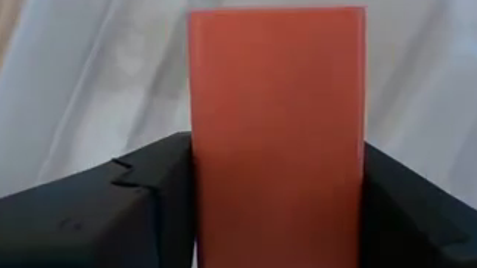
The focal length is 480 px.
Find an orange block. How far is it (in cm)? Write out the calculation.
Pixel: (276, 58)
Edge pixels: (196, 172), (361, 172)
Apparent size = 361 − 196 = 165 px
Actual size ≈ 2.9 cm
Distance = focal length × actual size ÷ apparent size = 480 × 2.9 ÷ 165 = 8.4 cm
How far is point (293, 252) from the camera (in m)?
0.087
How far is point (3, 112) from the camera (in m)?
0.216
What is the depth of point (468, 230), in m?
0.063
